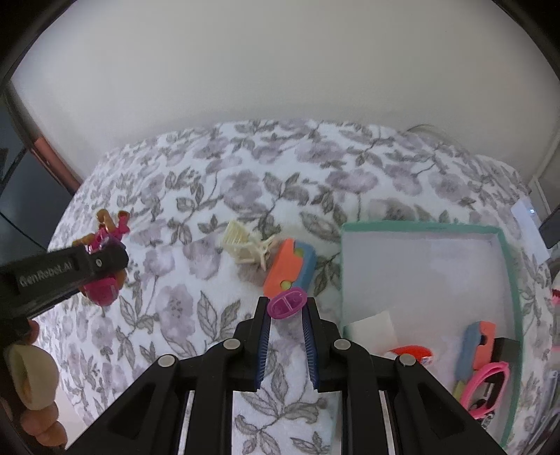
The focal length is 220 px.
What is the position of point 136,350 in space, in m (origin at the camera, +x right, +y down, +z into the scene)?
(-0.197, 0.139, 0.214)

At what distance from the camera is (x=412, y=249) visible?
215 mm

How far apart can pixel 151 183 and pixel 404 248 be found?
453 mm

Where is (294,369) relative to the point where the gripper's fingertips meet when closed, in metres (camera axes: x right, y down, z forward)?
(0.009, 0.084, 0.057)

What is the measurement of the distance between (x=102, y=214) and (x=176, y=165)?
283mm

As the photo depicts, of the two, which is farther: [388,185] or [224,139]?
[224,139]

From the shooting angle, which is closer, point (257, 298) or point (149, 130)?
point (257, 298)

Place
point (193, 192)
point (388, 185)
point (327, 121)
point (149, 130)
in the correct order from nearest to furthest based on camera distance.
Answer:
point (388, 185) → point (193, 192) → point (327, 121) → point (149, 130)

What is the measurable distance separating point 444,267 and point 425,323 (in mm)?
70

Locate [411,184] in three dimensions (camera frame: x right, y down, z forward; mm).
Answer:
(181, -87, 257)

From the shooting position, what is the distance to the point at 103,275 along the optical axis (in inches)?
4.55

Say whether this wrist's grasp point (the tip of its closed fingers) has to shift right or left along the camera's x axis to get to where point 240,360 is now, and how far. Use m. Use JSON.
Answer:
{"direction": "left", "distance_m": 0.017}

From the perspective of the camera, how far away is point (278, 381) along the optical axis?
0.183m

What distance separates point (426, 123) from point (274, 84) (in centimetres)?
31.1

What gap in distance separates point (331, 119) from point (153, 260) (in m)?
0.410

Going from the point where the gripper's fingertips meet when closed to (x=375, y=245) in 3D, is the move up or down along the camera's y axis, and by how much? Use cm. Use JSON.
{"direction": "up", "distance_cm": 3.8}

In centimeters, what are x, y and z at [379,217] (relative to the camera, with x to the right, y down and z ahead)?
(11.7, -3.6, 24.1)

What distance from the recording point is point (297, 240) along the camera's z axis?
249 mm

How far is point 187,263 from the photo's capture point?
261 mm

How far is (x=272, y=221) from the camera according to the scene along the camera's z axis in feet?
0.876

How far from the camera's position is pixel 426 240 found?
0.216 metres

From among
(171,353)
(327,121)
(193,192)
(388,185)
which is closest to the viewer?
(171,353)

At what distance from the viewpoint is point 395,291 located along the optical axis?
7.88 inches

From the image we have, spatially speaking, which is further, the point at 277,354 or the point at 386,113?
the point at 386,113

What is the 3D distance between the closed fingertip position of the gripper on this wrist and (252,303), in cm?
10.4

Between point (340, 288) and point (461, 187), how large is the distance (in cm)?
26.0

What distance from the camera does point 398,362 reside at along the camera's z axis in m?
0.062
